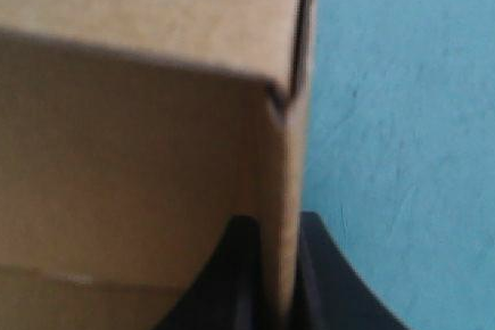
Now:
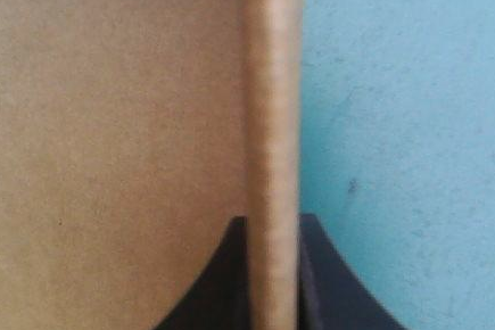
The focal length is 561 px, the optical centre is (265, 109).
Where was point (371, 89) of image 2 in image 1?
out of view
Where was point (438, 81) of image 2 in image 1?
out of view
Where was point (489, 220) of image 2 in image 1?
out of view
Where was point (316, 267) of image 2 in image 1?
on the gripper
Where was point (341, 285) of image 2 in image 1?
on the gripper
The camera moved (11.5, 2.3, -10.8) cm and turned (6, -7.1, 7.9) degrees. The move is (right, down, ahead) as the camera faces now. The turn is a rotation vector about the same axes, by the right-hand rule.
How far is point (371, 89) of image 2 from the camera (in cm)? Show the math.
Match in image 1: out of view, so can't triangulate
Depth ≈ 34.2 cm
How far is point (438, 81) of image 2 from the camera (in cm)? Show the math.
Match in image 1: out of view, so can't triangulate
Depth ≈ 33.8 cm
